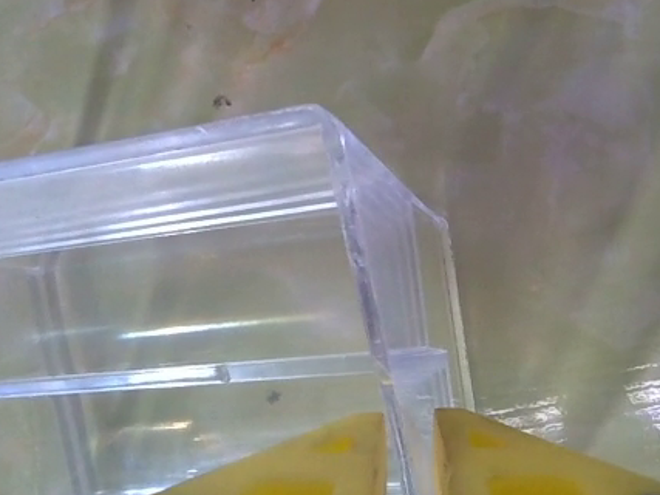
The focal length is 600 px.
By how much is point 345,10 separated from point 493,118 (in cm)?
4.0

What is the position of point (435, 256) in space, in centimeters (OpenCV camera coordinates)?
(2.3, 0.2, 13.3)

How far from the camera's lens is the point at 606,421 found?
0.423 feet

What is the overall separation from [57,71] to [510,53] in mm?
109

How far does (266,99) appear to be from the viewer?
0.453ft

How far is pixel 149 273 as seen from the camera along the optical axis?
156mm

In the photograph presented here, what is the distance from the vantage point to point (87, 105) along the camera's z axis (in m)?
0.152

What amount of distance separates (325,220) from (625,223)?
0.066 metres

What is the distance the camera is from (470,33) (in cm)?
12.2

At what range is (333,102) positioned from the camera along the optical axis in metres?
0.133

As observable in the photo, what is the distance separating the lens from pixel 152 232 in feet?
0.503

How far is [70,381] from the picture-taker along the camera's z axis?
0.556 feet

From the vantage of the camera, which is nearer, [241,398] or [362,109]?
[362,109]

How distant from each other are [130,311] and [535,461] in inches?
4.56

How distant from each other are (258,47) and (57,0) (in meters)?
0.053

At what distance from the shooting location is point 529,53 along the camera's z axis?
11.9cm

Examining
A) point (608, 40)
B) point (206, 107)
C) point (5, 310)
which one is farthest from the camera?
point (5, 310)

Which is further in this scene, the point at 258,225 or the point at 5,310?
the point at 5,310

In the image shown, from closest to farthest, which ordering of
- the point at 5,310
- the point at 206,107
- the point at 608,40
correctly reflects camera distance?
1. the point at 608,40
2. the point at 206,107
3. the point at 5,310

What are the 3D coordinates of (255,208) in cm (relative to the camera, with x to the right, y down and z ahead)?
(-1.7, -0.9, 14.4)

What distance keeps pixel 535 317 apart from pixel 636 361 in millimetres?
23

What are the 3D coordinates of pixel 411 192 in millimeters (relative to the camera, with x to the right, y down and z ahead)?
(18, -12, 132)
